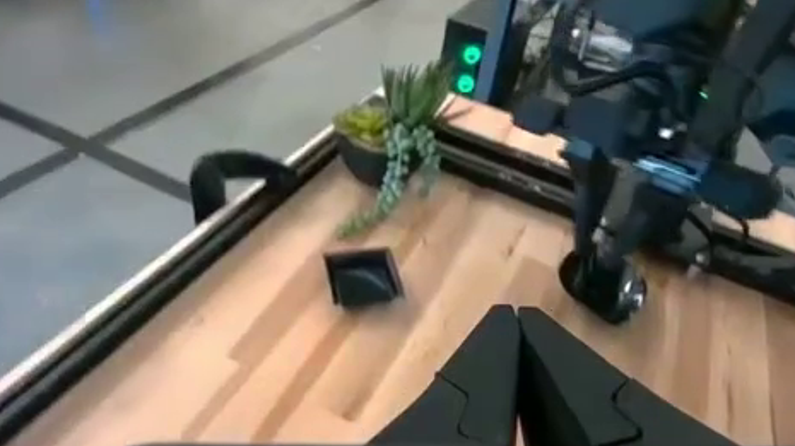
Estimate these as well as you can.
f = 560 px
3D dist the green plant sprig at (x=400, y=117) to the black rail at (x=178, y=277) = 25.9 centimetres
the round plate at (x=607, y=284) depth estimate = 51.4 centimetres
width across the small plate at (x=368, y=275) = 5.9 centimetres
